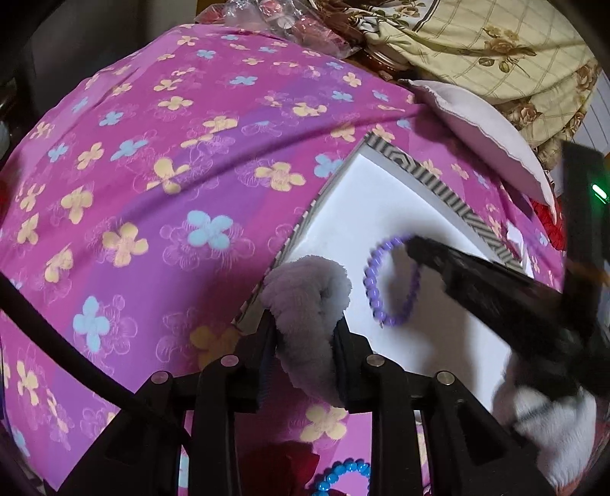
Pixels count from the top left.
Input: Let me know the depth of the spot at (400, 255). Answer in inches. Number only.
Output: 8.0
Input: Estimate depth: the spot at (122, 300). Answer in inches. Number only.
Output: 5.1
Input: Between the grey fluffy scrunchie at (307, 293) and the spot at (414, 320), which is at greater depth?
Output: spot at (414, 320)
Input: What's the range from the camera to the spot at (310, 445) (inches)? Number only.
Output: 5.1
Input: is the spot at (137, 319) further away than 3 inches from cam
(yes/no)
Output: Yes.
Input: Distance from camera to the spot at (443, 336): does it exceed 3.4 inches? (yes/no)
Output: Yes.
Input: Taking depth into account, what's the distance between the grey fluffy scrunchie at (307, 293) and the spot at (137, 319) (inches)? Number only.
Output: 5.0
